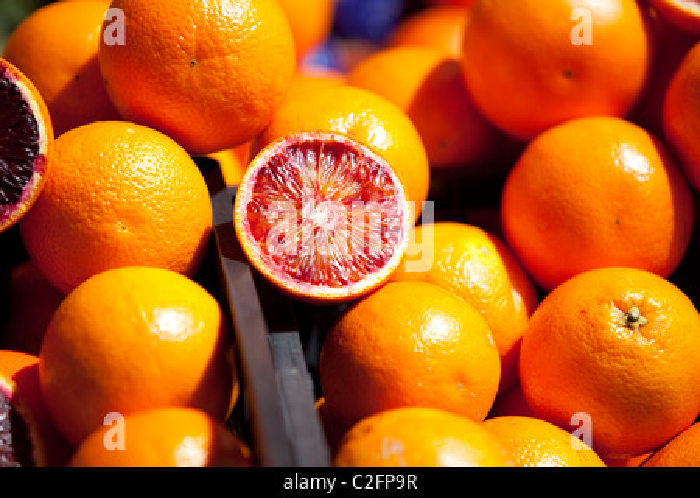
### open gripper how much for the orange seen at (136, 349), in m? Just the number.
0.070

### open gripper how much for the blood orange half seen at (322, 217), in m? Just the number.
0.066

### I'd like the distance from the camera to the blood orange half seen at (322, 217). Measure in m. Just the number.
0.467

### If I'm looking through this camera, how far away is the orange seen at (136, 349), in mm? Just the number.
413

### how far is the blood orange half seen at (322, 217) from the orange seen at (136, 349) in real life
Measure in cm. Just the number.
9.8

